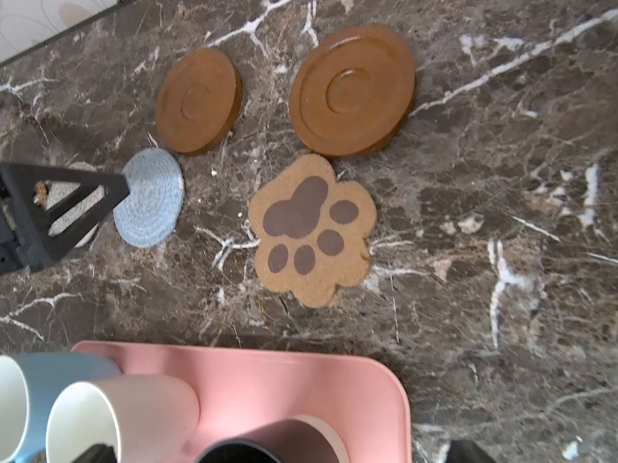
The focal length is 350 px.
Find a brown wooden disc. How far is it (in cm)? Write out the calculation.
Position in the image: (352, 89)
Endpoints: (352, 28), (352, 154)
Apparent span = 154 - 28 = 126 px
True span ≈ 10.8 cm
Distance = focal length · true span / apparent span = 350 · 10.8 / 126 = 30.0 cm
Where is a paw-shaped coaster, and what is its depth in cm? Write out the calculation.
Position in the image: (311, 215)
Endpoints: (259, 278), (365, 191)
Apparent span = √((365 - 259)² + (278 - 191)²) = 137 px
True span ≈ 11.6 cm
Distance = focal length · true span / apparent span = 350 · 11.6 / 137 = 29.6 cm
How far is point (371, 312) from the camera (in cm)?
27.5
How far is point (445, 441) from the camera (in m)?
0.242
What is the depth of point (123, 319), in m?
0.391
